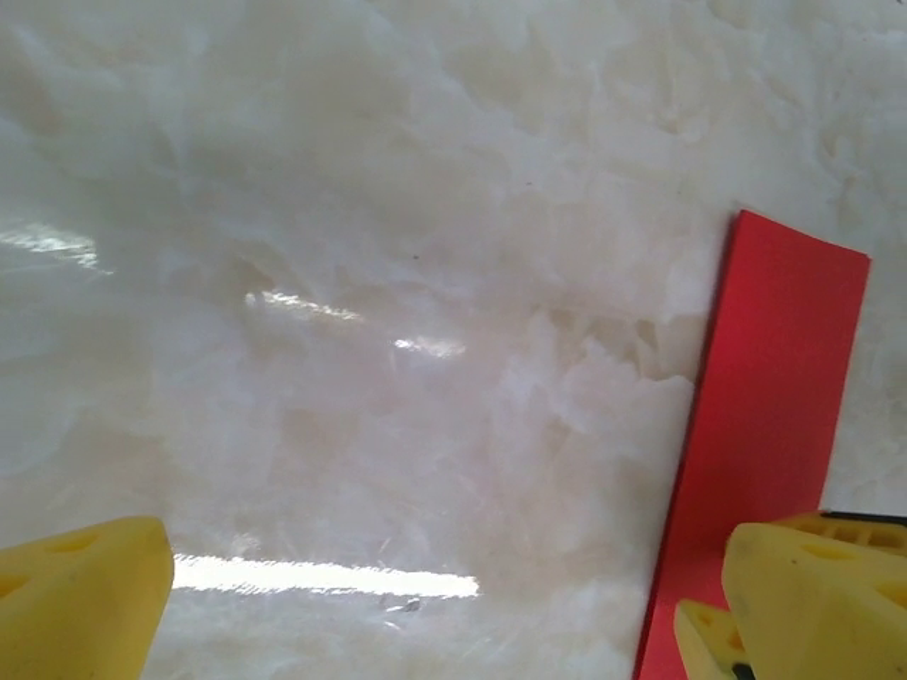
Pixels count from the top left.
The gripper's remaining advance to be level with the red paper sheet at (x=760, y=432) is 12.0 cm.
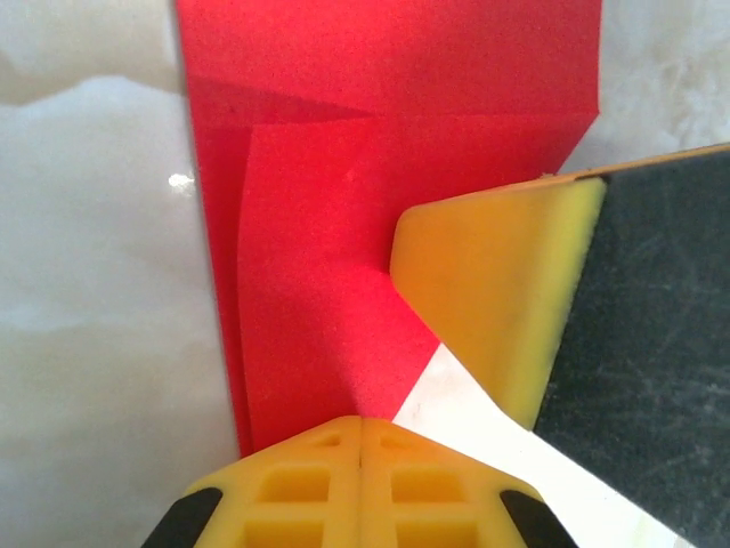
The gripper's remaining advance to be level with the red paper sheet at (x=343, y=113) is 1.5 cm.
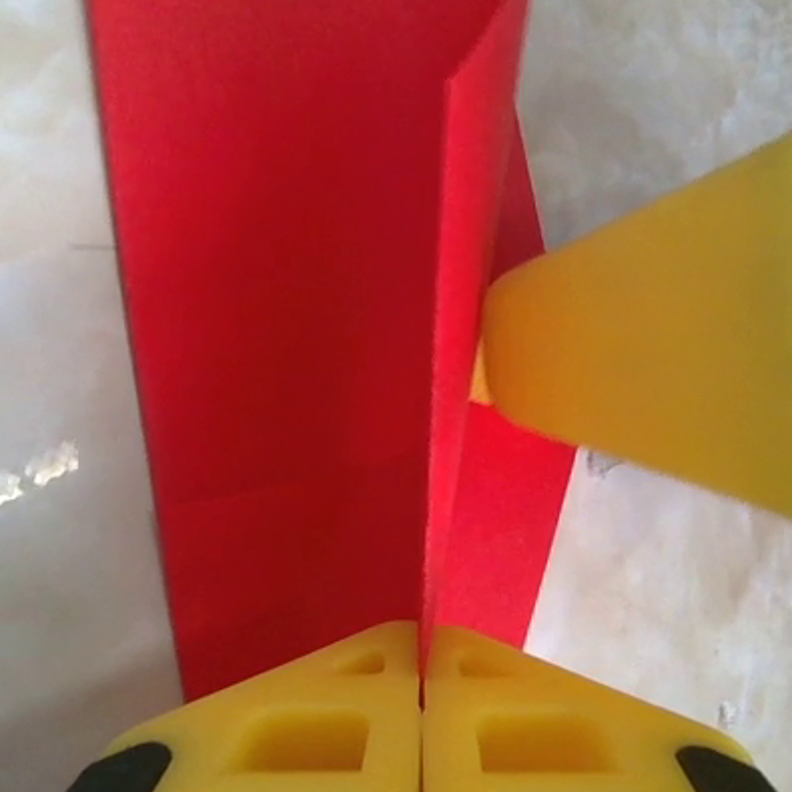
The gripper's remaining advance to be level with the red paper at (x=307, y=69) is 6.1 cm.
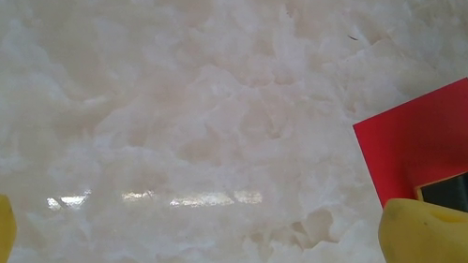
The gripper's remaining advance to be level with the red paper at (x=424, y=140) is 21.0 cm.
